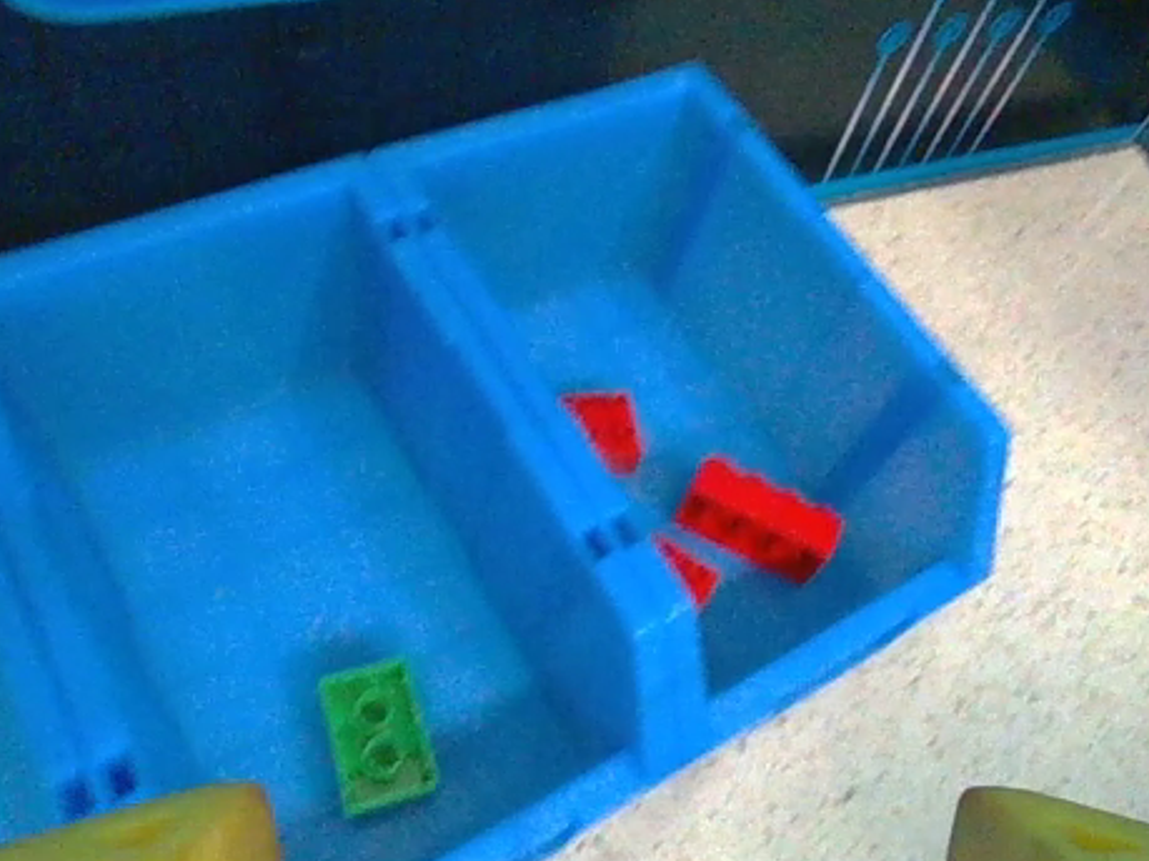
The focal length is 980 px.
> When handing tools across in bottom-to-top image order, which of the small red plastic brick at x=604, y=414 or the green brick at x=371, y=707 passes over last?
the small red plastic brick
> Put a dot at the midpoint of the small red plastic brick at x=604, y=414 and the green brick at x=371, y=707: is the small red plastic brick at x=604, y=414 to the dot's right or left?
right
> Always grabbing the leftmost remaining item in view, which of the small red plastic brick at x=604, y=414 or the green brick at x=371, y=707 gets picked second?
the small red plastic brick
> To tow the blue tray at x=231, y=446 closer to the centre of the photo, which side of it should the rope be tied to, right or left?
right
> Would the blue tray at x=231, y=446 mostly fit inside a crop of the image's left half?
yes
